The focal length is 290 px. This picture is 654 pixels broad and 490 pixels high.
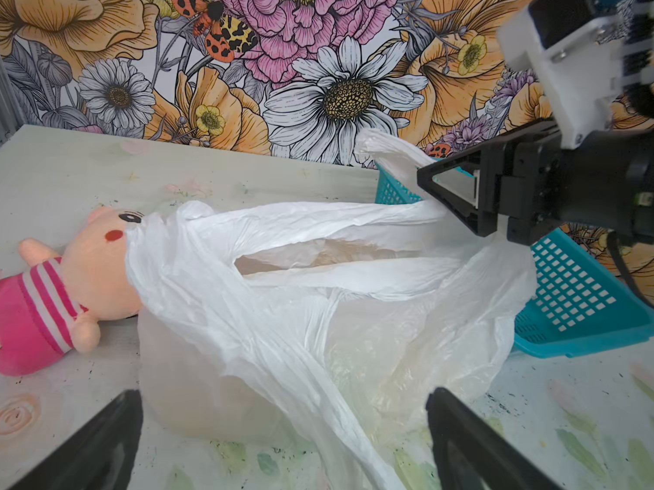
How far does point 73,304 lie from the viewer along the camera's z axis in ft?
0.753

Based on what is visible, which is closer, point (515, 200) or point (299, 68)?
point (515, 200)

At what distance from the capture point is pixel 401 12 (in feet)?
1.776

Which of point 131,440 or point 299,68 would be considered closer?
point 131,440

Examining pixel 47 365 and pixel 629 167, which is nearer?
pixel 629 167

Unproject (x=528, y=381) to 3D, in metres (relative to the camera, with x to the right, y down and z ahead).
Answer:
(0.254, 0.164, 0.417)

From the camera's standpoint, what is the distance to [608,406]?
1.422ft

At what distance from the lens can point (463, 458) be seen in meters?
0.083

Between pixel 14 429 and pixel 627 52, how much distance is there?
477 mm

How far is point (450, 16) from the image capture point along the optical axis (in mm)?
568

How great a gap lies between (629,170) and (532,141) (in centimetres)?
4.7

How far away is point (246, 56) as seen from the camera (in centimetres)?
51.4

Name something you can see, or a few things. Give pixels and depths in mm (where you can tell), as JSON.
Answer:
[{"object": "plastic bag", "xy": [286, 314]}, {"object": "teal basket", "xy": [584, 306], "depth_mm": 490}, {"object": "pink-striped plush doll", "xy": [28, 306], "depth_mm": 212}]

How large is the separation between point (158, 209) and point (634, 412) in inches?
27.65

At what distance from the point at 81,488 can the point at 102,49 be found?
619 millimetres

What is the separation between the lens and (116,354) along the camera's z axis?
269mm

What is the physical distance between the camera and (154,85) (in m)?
0.499

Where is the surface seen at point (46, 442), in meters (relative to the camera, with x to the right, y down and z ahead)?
(-0.227, 0.150, 0.208)
